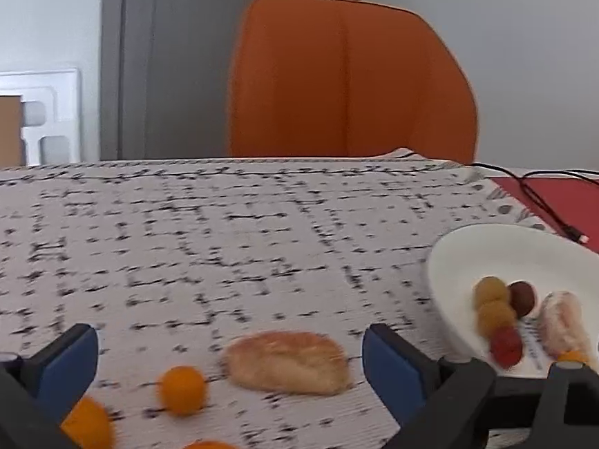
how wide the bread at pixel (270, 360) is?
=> Something like 0.033 meters.
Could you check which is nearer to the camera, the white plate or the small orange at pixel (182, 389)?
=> The small orange, it seems.
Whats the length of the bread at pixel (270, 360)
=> around 0.067 meters
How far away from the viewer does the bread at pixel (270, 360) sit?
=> Estimated at 0.265 meters.
